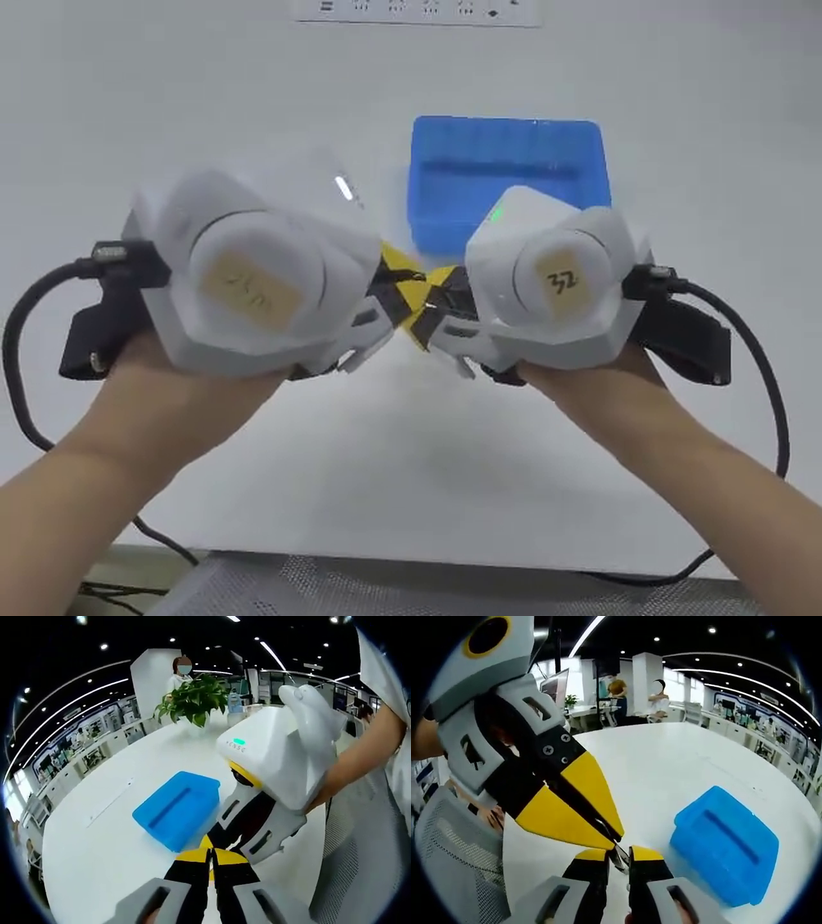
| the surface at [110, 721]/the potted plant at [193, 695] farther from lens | the surface at [110, 721] |
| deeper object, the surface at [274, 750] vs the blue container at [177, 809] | the blue container at [177, 809] |
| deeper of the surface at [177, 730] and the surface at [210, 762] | the surface at [177, 730] |
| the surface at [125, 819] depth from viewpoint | 305 mm |
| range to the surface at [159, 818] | 295 mm |
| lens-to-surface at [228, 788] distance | 343 mm |
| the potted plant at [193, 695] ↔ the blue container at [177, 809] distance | 485 mm |
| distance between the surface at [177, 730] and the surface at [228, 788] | 710 mm |
